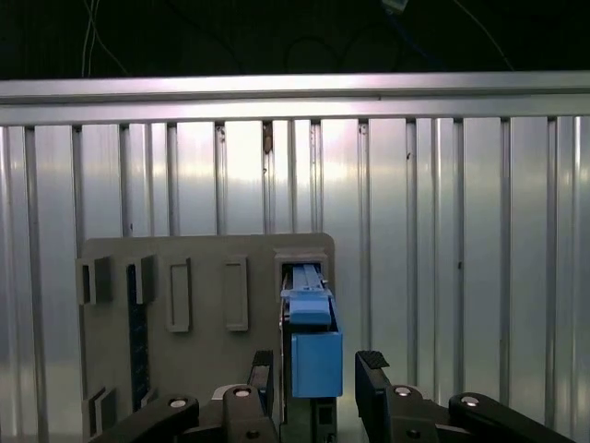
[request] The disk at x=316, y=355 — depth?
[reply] 14.9 cm
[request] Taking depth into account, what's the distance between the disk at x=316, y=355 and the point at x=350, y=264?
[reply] 16.7 cm
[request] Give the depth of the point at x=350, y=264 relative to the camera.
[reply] 31.0 cm
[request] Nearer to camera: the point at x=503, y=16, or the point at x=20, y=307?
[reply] the point at x=20, y=307
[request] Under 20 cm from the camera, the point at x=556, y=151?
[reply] no
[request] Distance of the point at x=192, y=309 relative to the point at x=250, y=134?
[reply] 15.3 cm
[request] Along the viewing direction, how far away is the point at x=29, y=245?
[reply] 30.8 cm
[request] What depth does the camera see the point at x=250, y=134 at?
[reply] 30.6 cm
